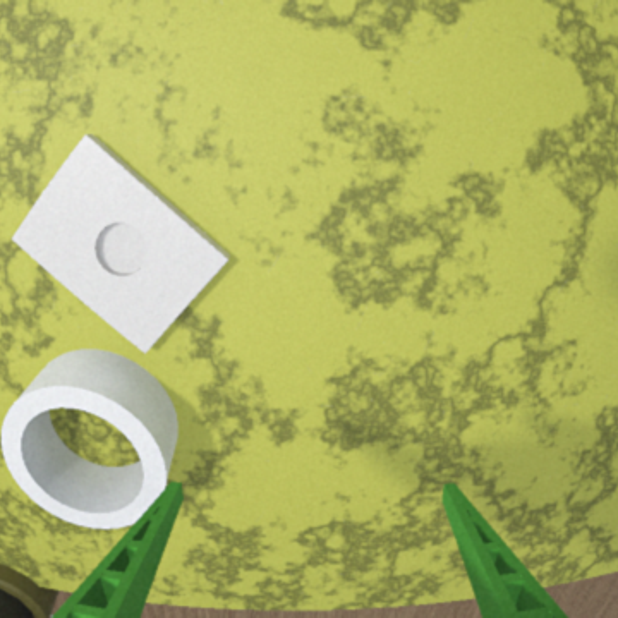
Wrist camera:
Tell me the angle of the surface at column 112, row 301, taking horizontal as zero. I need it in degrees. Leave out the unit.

0

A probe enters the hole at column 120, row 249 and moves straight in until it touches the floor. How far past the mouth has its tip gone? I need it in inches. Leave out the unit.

0.3

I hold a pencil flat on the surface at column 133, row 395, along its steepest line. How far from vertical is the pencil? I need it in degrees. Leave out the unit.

0

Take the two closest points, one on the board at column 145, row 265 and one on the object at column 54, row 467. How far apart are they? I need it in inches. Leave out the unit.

0.6

